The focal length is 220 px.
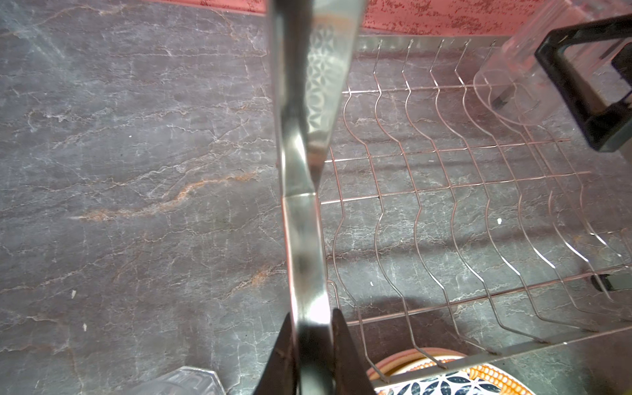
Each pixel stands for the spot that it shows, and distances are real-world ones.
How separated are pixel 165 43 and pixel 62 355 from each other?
0.332 metres

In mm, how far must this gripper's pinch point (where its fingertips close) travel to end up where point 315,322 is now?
24

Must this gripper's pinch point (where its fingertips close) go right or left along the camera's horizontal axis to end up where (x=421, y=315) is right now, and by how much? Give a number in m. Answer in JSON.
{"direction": "right", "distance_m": 0.105}

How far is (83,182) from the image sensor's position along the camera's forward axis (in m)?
0.224

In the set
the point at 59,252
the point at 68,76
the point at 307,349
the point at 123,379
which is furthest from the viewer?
the point at 68,76

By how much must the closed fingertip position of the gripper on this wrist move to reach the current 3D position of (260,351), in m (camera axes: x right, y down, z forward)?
(-0.044, 0.073, 0.096)

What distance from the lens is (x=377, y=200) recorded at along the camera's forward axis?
25.0cm

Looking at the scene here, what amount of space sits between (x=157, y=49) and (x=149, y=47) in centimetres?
1.1

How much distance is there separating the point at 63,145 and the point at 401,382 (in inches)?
14.76

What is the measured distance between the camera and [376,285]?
219mm

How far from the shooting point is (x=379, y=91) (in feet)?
1.003

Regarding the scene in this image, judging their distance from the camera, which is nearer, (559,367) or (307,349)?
(307,349)

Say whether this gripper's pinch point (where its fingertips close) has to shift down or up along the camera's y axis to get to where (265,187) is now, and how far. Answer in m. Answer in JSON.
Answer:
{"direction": "up", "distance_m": 0.059}

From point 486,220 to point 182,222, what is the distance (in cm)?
33.0

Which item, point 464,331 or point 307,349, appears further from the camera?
point 464,331

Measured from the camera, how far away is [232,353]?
188 millimetres

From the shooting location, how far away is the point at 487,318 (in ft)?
0.716

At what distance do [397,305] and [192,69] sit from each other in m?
0.354

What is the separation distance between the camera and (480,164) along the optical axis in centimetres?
28.1

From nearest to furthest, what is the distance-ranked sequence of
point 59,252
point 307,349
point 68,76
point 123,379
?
point 307,349
point 123,379
point 59,252
point 68,76

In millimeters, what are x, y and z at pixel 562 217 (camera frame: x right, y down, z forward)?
(300, 24, 267)

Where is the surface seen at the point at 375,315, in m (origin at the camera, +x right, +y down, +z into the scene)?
(0.059, 0.105, 0.209)

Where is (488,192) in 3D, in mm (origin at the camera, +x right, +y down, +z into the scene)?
(211, -4, 268)

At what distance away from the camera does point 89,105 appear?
0.254 metres

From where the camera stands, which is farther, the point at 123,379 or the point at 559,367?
the point at 559,367

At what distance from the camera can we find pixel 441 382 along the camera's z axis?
0.550 ft

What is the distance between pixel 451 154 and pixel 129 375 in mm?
385
